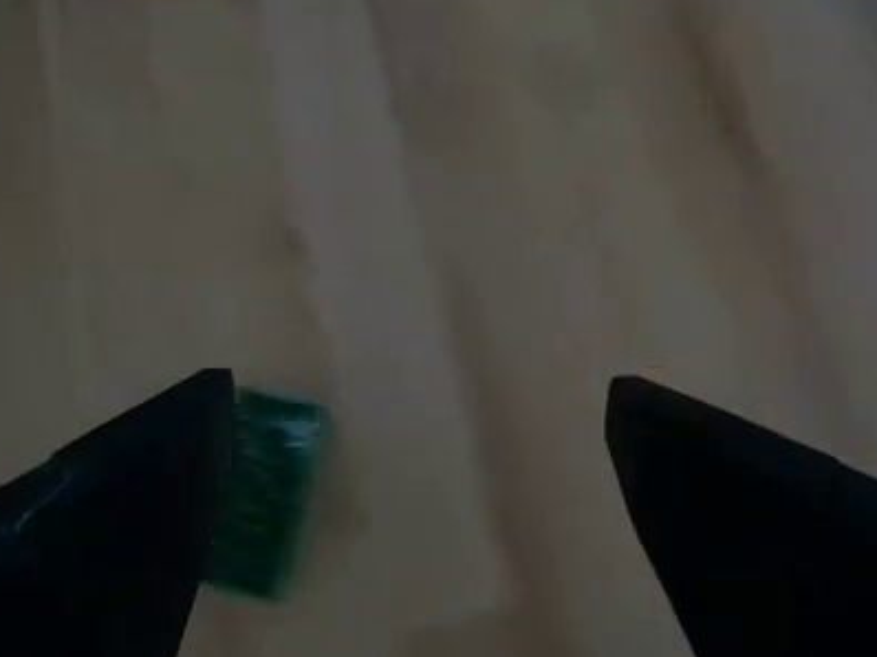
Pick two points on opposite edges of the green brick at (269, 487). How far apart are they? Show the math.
Physical size ≈ 6.3 cm
Edges: (251, 596), (284, 398)
Apparent size = √((284 - 251)² + (596 - 398)²) = 201 px
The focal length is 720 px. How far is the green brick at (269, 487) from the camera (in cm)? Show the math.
Depth = focal length × physical size / apparent size = 720 × 6.3 / 201 = 22.6 cm
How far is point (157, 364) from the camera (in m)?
0.266
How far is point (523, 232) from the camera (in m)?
0.277
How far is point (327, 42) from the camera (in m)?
0.299
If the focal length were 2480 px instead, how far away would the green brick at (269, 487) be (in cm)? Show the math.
Depth = focal length × physical size / apparent size = 2480 × 6.3 / 201 = 77.7 cm
